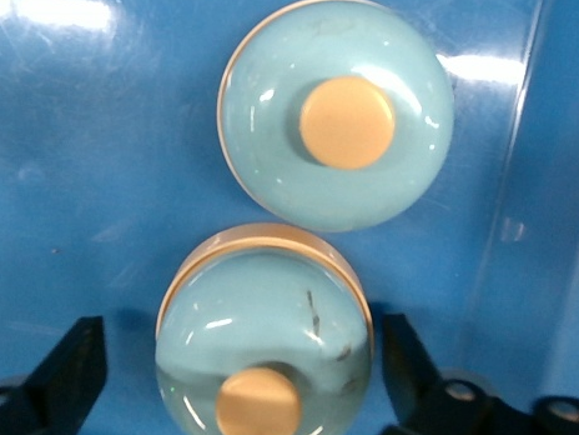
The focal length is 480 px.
Measured sideways from the fingers, the position of the blue bell at pixel (266, 328) is 0.8 centimetres to the right.
Along the camera's viewing axis, the blue bell at pixel (266, 328) is 11.6 centimetres out.
